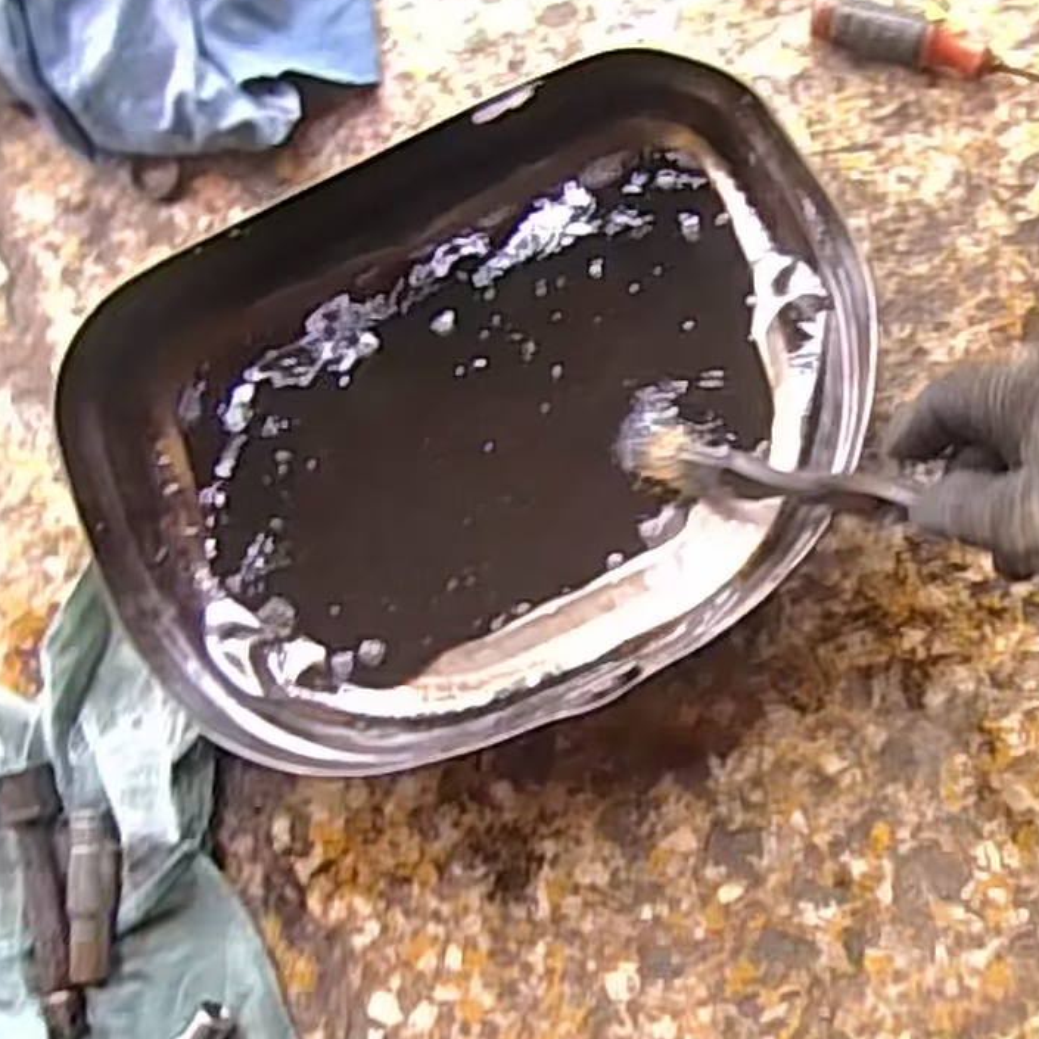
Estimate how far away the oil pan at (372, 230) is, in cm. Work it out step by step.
Endpoints: (113, 615), (855, 244)
Actual size: about 39.0 cm
Size in pixels = sqrt((855 - 113)^2 + (615 - 244)^2) = 830 px
Focal length: about 1120 px
Distance from the camera = focal length * actual size / size in pixels = 1120 * 39.0 / 830 = 52.6 cm
